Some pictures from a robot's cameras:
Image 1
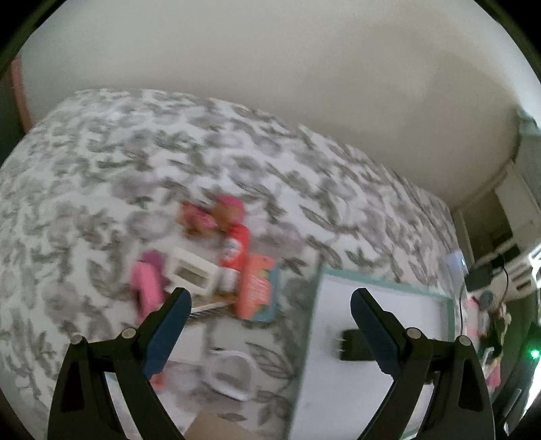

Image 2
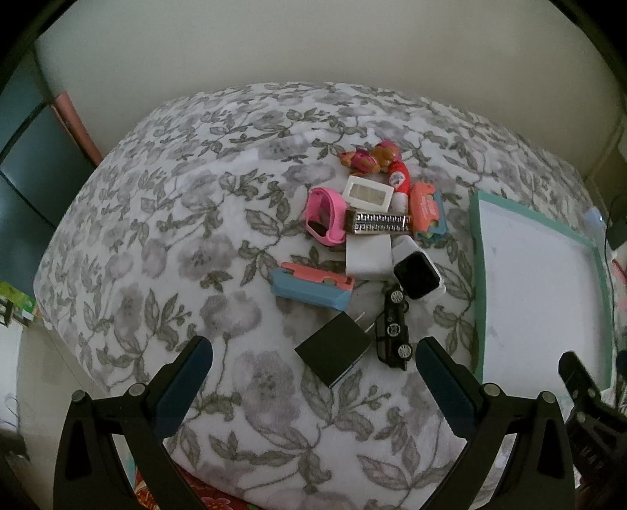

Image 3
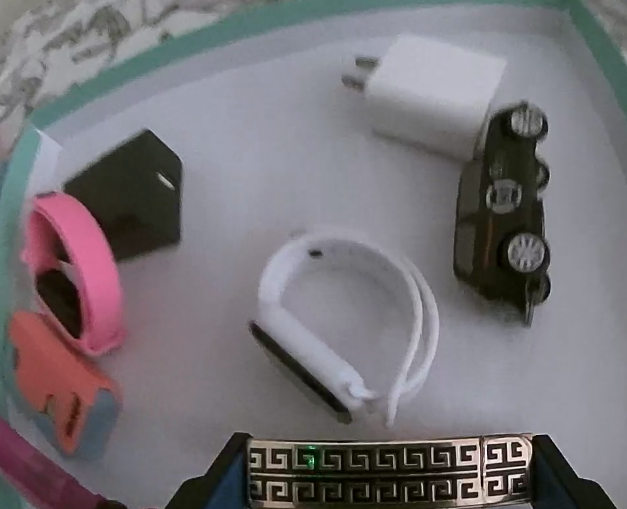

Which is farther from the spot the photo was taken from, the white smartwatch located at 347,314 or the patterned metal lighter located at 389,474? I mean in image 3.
The white smartwatch
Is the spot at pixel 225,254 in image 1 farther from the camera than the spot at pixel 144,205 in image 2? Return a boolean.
False
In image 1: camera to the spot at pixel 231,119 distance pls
Roughly 35.6 centimetres
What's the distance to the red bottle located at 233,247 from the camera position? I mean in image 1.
Roughly 21.8 centimetres
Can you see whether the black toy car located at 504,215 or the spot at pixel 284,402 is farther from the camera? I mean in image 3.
The spot at pixel 284,402
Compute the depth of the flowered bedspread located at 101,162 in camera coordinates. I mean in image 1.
Roughly 24.5 centimetres
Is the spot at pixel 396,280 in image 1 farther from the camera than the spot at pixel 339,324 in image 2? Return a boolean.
True
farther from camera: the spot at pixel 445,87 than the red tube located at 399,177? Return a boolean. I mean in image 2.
True
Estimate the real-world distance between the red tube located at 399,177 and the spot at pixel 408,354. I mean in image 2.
Roughly 19.6 centimetres
